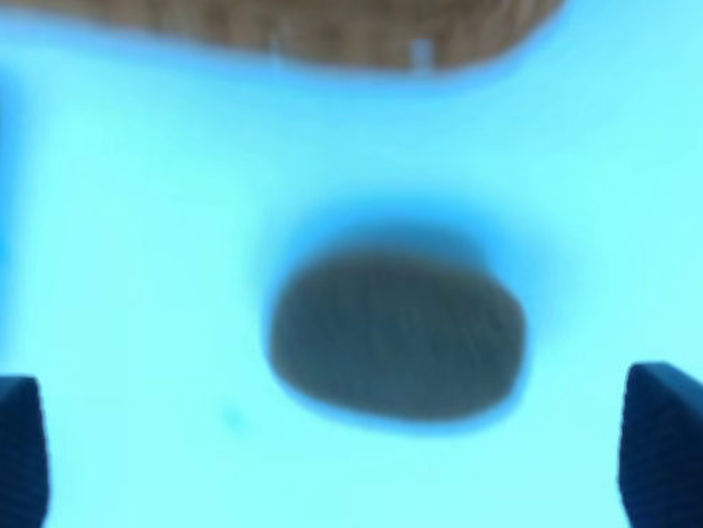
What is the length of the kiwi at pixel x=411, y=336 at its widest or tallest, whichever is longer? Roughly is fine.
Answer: about 8 cm
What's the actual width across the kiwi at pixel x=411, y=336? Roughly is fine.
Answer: about 5 cm
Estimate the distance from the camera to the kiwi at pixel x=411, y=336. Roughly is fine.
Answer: about 25 cm
